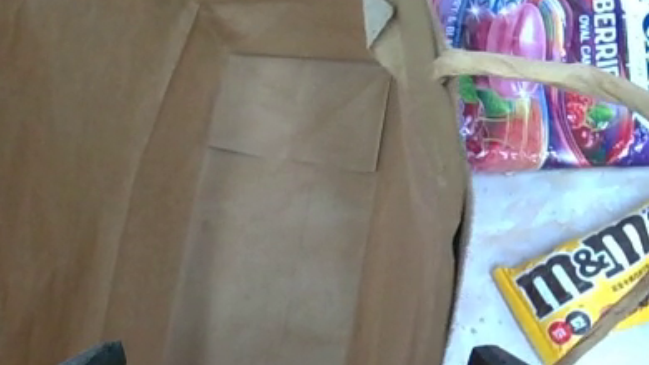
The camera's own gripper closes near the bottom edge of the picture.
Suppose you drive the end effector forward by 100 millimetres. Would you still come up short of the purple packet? Yep
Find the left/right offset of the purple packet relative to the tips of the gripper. From here, 181 millimetres right.
